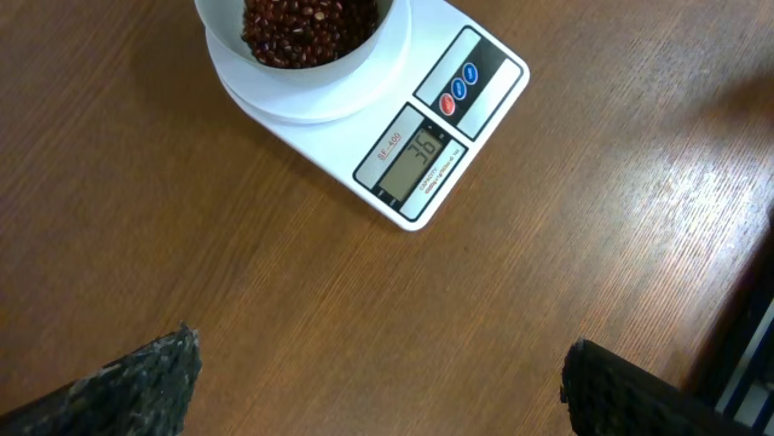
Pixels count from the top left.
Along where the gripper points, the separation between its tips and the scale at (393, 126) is 210 millimeters.
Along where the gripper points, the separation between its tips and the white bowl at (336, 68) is 180 millimeters.
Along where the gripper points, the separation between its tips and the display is 204 millimeters.
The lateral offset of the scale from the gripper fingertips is 4 millimeters right.
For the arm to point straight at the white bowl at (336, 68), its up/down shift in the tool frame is 50 millimeters up.
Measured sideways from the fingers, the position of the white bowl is 30 millimeters left.
